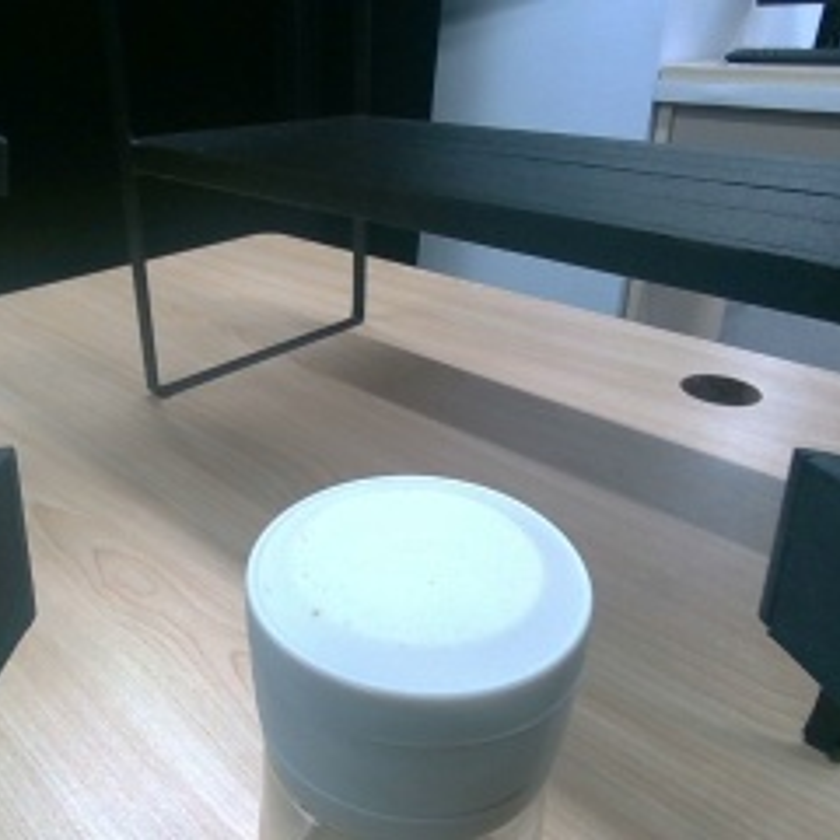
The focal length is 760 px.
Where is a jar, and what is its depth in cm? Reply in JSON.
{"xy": [418, 649], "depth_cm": 10.9}
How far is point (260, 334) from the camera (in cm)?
66.0
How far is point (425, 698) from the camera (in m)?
0.103
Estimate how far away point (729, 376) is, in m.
0.584
